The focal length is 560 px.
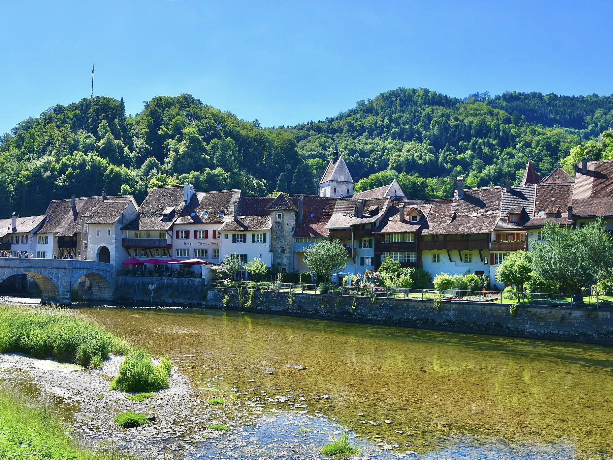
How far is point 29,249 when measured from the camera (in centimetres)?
7199

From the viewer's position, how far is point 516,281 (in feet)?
127

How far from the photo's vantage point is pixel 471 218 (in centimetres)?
5056

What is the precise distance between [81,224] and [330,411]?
57160 millimetres

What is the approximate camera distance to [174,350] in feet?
95.6

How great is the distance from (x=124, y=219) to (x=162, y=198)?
18.5ft

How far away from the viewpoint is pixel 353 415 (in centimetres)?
1873

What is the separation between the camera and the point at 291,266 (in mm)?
59296

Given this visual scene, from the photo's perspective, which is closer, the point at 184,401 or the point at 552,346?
the point at 184,401

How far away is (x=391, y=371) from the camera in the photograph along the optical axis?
2553 cm

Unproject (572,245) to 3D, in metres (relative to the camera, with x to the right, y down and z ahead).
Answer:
(16.65, 0.95, 35.40)

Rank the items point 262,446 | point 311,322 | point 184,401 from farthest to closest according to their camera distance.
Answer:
1. point 311,322
2. point 184,401
3. point 262,446

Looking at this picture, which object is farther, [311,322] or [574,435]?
[311,322]

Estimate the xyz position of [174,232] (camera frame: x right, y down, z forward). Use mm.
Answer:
(-15246, 315, 64599)

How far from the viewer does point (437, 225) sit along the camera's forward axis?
169 ft

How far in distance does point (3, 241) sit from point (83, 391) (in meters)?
63.3

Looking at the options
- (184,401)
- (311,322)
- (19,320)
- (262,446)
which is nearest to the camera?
(262,446)

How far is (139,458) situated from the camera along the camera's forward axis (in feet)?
46.8

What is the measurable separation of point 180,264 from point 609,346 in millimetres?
40750

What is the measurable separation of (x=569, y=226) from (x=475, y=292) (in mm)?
10011

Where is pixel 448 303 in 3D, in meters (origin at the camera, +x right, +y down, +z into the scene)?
(9.77, 5.05, 38.77)

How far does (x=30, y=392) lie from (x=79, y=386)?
5.64 ft
